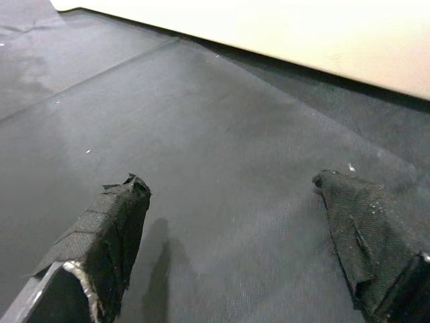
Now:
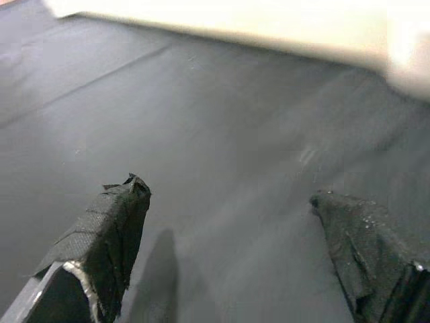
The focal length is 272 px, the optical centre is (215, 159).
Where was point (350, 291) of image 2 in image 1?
on the gripper
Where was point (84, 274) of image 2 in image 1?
on the gripper
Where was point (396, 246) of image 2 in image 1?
on the gripper
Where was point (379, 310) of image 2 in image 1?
on the gripper
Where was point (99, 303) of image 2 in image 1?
on the gripper
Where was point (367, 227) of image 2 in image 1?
on the gripper
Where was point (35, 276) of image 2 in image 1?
on the gripper
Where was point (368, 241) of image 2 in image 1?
on the gripper
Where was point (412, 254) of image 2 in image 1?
on the gripper
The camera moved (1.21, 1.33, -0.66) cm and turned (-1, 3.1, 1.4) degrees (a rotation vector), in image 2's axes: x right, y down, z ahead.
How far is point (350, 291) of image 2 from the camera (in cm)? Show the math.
Match in image 1: it moves with the camera, so can't triangulate
Depth ~ 7.7 cm
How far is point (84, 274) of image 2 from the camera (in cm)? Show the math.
Match in image 1: it moves with the camera, so can't triangulate
Depth ~ 6.0 cm
